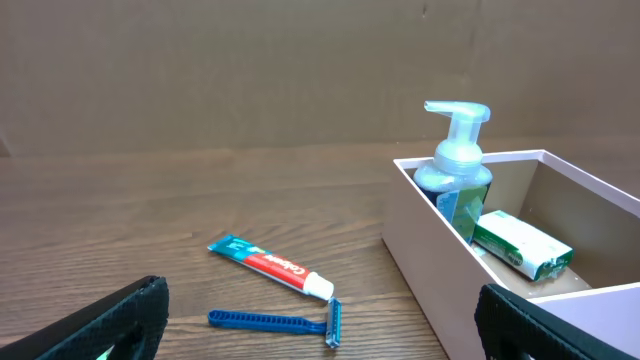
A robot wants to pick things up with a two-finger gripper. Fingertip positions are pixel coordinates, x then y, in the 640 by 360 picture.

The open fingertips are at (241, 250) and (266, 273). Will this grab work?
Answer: No

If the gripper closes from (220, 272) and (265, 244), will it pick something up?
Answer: Yes

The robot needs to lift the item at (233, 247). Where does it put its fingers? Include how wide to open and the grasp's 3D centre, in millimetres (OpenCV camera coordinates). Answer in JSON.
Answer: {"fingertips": [[254, 290], [287, 252]], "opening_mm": 59, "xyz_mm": [-50, 91, 331]}

